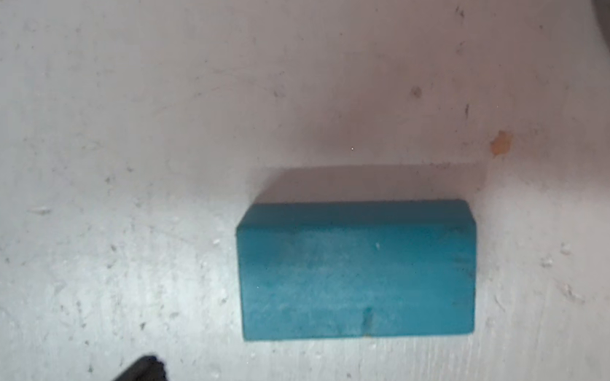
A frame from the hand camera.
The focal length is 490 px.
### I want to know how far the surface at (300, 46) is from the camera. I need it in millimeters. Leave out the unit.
125

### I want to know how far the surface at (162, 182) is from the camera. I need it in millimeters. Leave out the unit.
143

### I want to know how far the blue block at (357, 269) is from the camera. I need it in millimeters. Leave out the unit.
127

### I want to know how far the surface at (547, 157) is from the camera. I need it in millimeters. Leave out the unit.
124

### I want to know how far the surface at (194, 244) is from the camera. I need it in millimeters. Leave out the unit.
148

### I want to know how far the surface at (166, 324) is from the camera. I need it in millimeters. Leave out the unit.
158

